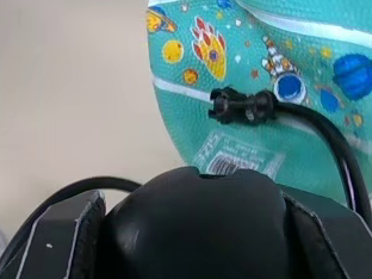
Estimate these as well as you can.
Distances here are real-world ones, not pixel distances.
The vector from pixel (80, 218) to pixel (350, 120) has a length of 0.18 meters.
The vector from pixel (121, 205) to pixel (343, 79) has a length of 0.16 meters.
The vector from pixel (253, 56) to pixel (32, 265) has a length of 0.21 meters.
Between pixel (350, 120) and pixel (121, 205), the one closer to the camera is pixel (121, 205).
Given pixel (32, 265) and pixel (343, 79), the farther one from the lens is pixel (343, 79).
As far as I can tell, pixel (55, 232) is 0.07 meters from the camera.
